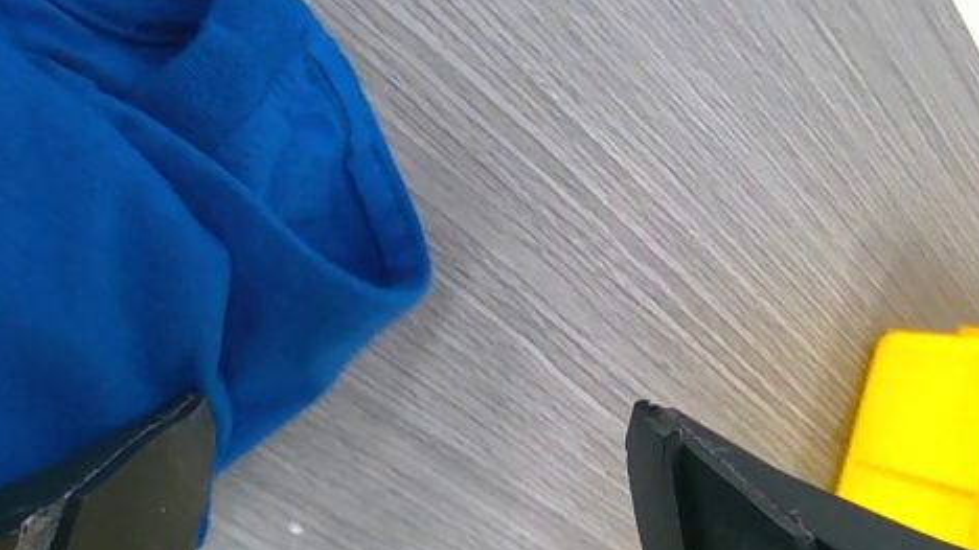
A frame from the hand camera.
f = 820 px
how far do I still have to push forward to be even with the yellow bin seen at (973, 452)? Estimated 4.7 cm.
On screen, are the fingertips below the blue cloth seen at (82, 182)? Yes.
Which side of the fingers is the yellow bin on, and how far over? 16.5 cm to the right, roughly.
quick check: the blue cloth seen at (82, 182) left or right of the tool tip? Left.
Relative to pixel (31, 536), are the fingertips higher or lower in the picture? In the picture, the fingertips appear higher than pixel (31, 536).
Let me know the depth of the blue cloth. I'd estimate 12.3 cm.
